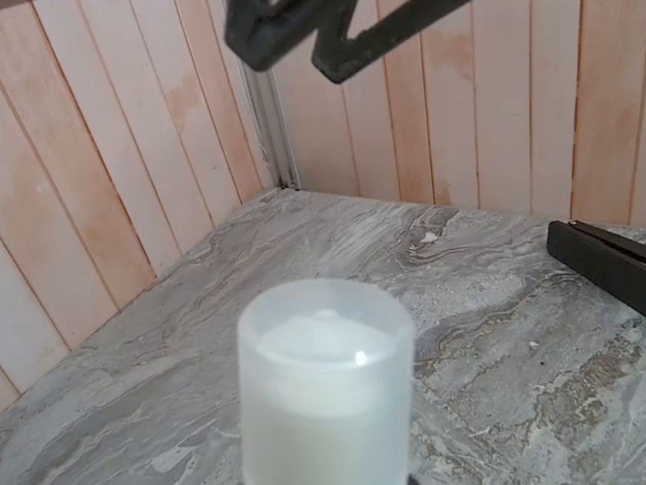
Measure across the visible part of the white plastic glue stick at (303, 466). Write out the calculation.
Physical size: about 2.4 cm
Edges: (242, 466), (407, 466)
Size in pixels = 407 - 242 = 165 px
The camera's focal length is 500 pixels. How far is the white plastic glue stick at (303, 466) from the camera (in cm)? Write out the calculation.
Depth = focal length * physical size / size in pixels = 500 * 2.4 / 165 = 7.3 cm
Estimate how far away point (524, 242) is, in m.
0.554
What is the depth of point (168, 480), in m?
0.400
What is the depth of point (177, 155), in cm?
69.2
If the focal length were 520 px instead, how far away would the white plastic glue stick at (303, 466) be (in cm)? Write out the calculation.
Depth = focal length * physical size / size in pixels = 520 * 2.4 / 165 = 7.6 cm
